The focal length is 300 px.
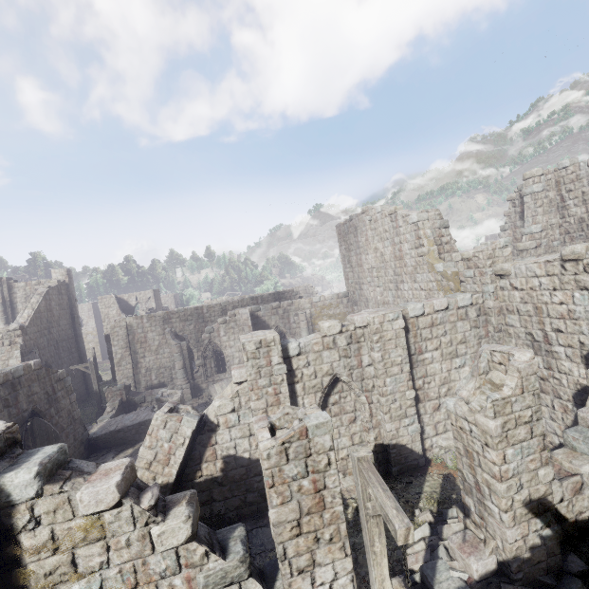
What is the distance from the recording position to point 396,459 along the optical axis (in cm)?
1125

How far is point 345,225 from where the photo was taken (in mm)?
25612

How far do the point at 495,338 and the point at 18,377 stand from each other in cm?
1950

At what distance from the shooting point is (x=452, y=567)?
22.7 feet

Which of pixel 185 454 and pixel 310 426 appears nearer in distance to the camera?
pixel 310 426

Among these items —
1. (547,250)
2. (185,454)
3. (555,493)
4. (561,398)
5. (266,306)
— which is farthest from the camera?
(266,306)

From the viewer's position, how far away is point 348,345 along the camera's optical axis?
1116 cm

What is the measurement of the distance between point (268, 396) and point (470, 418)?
5957mm

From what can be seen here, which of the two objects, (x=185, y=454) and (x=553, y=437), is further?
(x=553, y=437)

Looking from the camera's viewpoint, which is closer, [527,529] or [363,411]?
[527,529]

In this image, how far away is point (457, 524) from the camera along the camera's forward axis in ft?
26.2

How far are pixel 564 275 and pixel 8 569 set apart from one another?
1463 centimetres

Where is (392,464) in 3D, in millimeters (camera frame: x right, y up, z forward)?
(3618, -6284, 11242)

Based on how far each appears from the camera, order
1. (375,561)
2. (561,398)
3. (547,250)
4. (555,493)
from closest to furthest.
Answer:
(375,561) → (555,493) → (561,398) → (547,250)

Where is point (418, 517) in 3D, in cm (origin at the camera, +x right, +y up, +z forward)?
(369, -662, 903)

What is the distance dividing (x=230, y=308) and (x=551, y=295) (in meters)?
22.8

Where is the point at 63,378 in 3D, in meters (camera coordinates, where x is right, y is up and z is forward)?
(-11.79, -4.32, 15.66)

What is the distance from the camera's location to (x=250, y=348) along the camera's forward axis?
10075 millimetres

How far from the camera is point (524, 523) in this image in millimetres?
6361

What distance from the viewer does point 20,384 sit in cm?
1266

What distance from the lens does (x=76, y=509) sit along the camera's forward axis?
487cm

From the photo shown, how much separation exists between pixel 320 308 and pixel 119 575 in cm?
2158

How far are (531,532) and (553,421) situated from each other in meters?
6.14
